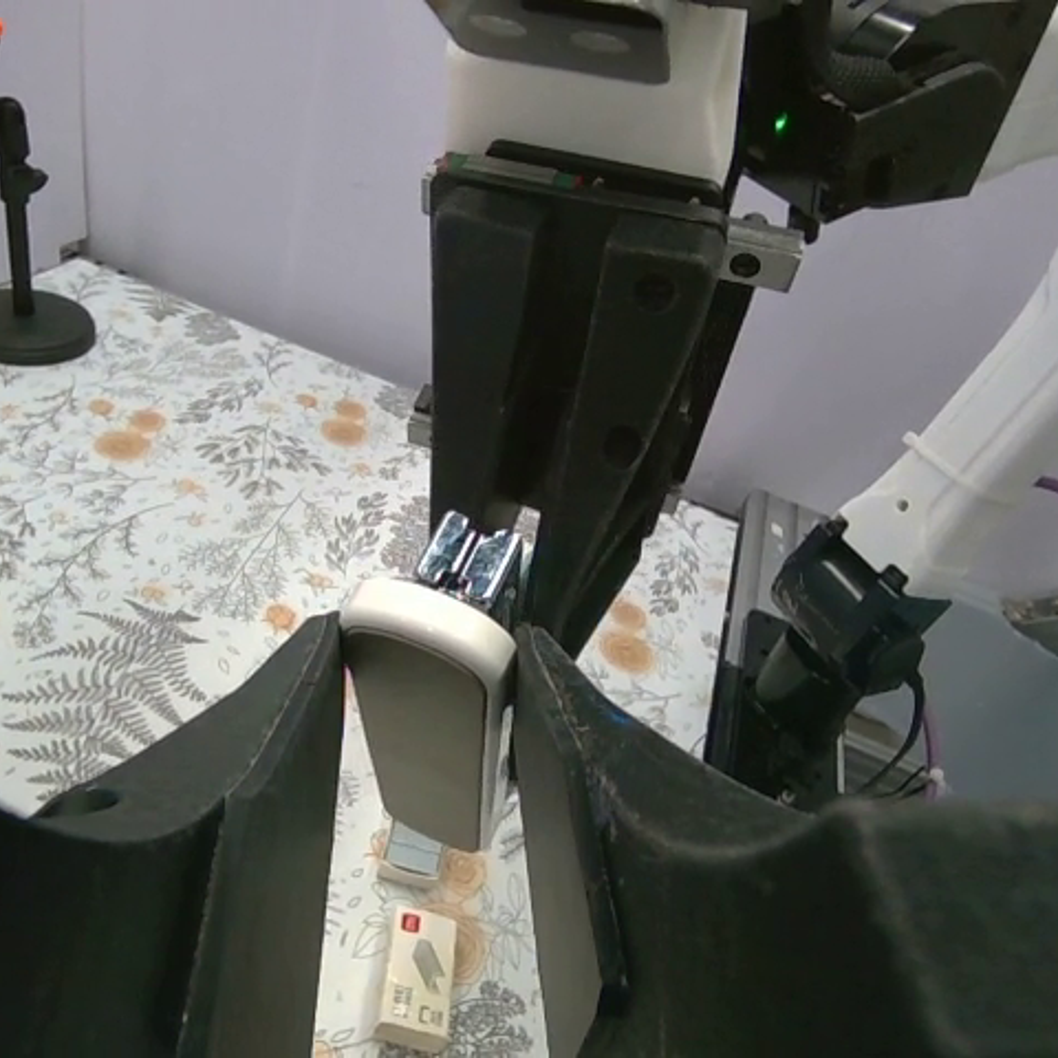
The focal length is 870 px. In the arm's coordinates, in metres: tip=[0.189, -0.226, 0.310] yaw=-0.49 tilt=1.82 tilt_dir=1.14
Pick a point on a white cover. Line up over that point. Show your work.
White cover: pixel (430, 739)
Where the gripper would land: (431, 641)
Gap right in the image ~ 0.002 m
Gap up in the image ~ -0.012 m
Image right, in the arm's axes = (cos(yaw), sin(yaw)) = (cos(-0.49), sin(-0.49)) = (0.882, -0.471)
Image up, in the arm's axes = (-sin(yaw), cos(yaw)) = (0.471, 0.882)
Move = gap right * image right + gap up * image up = 0.002 * (0.882, -0.471) + (-0.012) * (0.471, 0.882) = (-0.004, -0.012) m
Goal = tip + move = (0.189, -0.226) + (-0.004, -0.012) = (0.185, -0.238) m
Distance to move = sqrt((-0.004)**2 + (-0.012)**2) = 0.013 m
Lined up before moving (within 0.02 m)? 0.013 < 0.02, so yes
